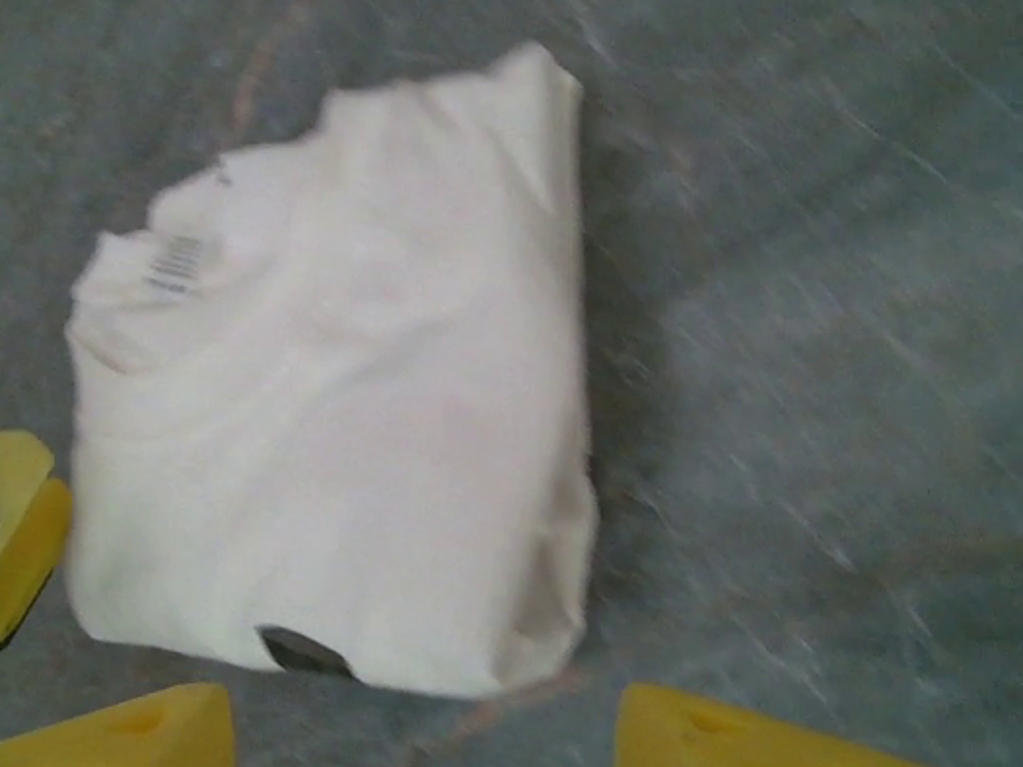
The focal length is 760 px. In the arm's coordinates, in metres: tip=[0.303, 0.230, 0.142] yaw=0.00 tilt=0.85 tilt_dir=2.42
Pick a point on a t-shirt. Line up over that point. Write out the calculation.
T-shirt: at (347, 421)
Going straight down, the gripper lands at: (748, 601)
Offset right in the picture ≈ -0.089 m
Offset up in the picture ≈ 0.046 m
Picture right, in the arm's axes = (cos(yaw), sin(yaw)) = (cos(0.00), sin(0.00)) = (1.000, 0.000)
Picture up, in the arm's axes = (-sin(yaw), cos(yaw)) = (0.000, 1.000)
Move = offset right × picture right + offset up × picture up = -0.089 × (1.000, 0.000) + 0.046 × (0.000, 1.000) = (-0.089, 0.046) m
New position = tip + move = (0.303, 0.230) + (-0.089, 0.046) = (0.214, 0.276) m
Length of the move = √((-0.089)² + 0.046²) = 0.100 m
Lined up already (within 0.02 m)? 0.100 ≥ 0.02, so no
